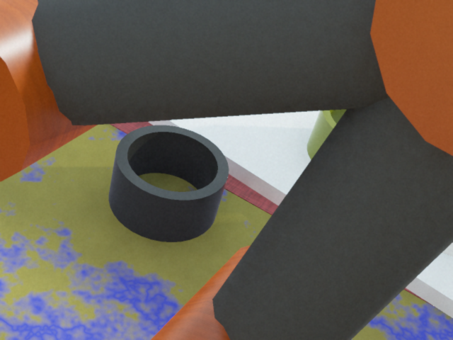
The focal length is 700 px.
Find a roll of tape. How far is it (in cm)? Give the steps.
Pixel: (159, 205)
Edge pixels: (113, 167), (220, 199)
Size in pixels = √((220 - 113)² + (199 - 167)²) = 112 px
True size ≈ 9.1 cm
Depth = focal length · true size / size in pixels = 700 · 9.1 / 112 = 56.9 cm
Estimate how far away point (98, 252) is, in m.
0.55
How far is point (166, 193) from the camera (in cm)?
54.7
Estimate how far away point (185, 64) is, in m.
0.26
